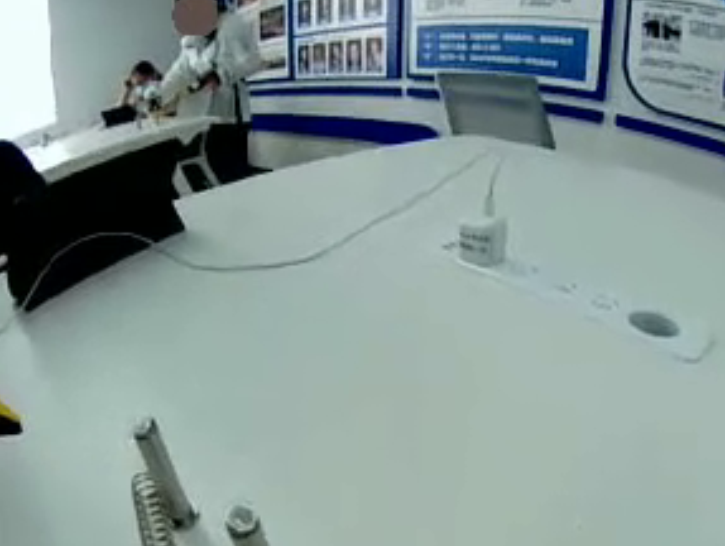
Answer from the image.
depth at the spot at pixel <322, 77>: 350 cm
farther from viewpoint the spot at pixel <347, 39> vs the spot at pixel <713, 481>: the spot at pixel <347, 39>
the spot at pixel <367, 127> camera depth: 328 cm
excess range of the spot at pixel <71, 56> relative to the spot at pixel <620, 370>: 344 cm
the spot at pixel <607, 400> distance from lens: 29 cm
